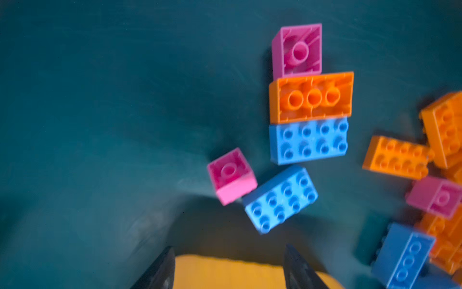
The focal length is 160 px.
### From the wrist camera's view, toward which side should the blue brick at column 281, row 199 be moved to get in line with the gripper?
Left.

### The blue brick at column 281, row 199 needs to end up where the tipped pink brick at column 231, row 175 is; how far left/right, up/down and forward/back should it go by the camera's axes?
Left: 4.6 cm, up: 2.2 cm and back: 1.7 cm.

